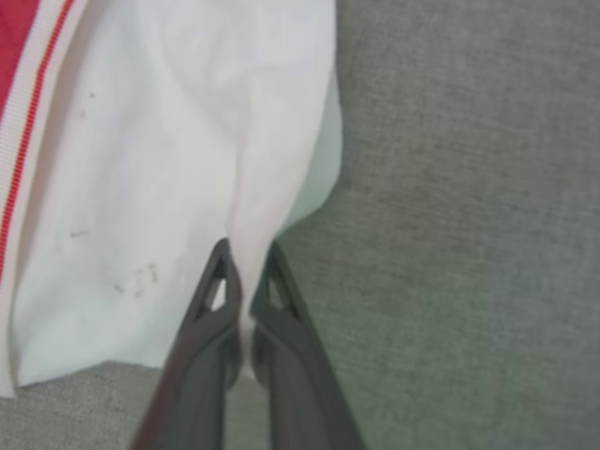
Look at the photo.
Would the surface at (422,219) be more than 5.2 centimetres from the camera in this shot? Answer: yes
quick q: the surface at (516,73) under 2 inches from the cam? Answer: no
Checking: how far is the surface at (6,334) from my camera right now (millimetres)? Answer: 119 millimetres or so.
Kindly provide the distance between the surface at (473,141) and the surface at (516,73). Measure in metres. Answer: Approximately 0.021 metres.
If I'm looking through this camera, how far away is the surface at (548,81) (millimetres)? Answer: About 128 millimetres from the camera.
